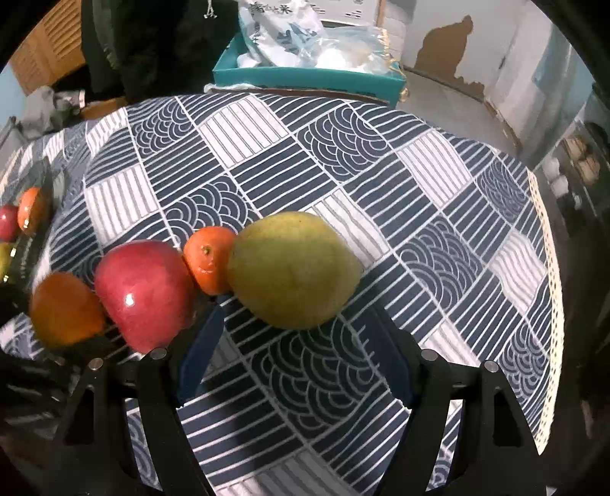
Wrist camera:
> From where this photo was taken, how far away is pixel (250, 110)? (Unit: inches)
approx. 8.5 inches
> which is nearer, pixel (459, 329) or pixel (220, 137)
pixel (459, 329)
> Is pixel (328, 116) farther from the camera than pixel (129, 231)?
yes
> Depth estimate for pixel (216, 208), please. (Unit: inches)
approx. 7.7 inches
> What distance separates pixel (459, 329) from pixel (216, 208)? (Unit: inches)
approx. 9.2 inches
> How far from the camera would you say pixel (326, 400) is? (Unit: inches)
approx. 5.1 inches
